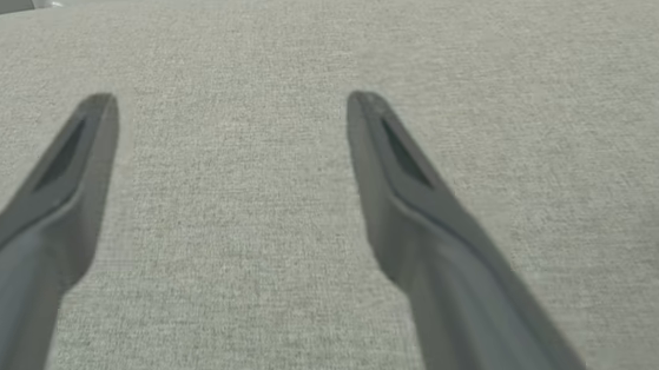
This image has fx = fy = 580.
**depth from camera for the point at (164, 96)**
32.1cm

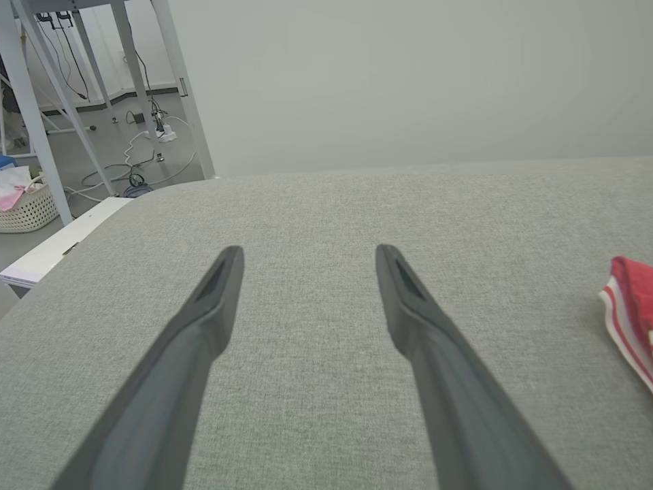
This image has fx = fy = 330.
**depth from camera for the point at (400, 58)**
57.5cm

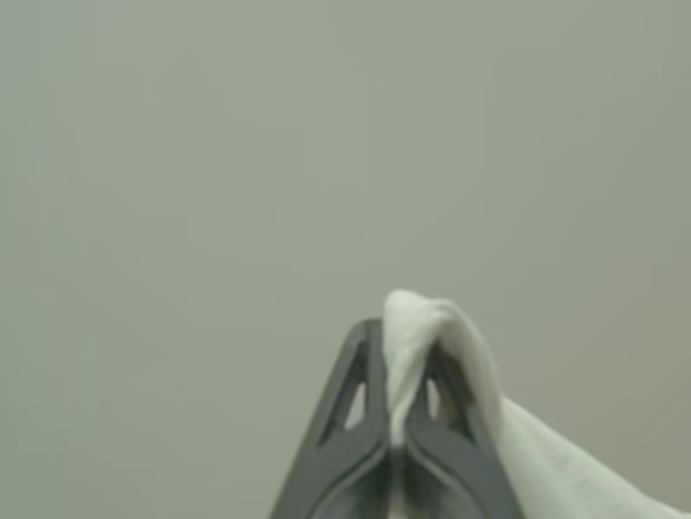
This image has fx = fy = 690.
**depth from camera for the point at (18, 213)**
39.1cm

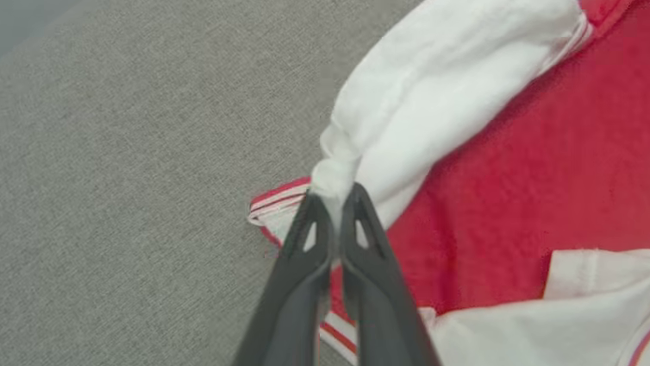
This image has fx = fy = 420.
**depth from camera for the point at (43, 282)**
22.7cm

